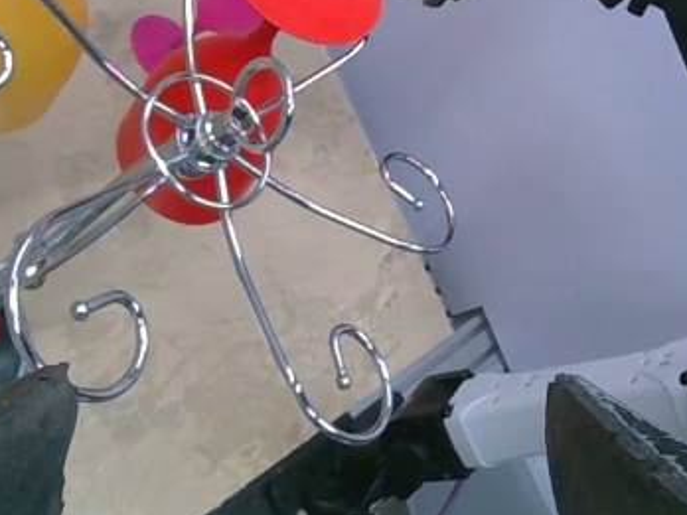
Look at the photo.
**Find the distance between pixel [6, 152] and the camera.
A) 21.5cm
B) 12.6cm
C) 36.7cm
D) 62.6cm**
D

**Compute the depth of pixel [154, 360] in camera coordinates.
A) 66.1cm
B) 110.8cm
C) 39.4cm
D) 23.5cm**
A

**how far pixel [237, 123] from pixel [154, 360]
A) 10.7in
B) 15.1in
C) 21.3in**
B

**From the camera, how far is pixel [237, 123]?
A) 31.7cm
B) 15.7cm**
A

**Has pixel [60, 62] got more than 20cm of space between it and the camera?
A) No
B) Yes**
B

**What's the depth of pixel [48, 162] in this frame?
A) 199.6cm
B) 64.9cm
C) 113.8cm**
B

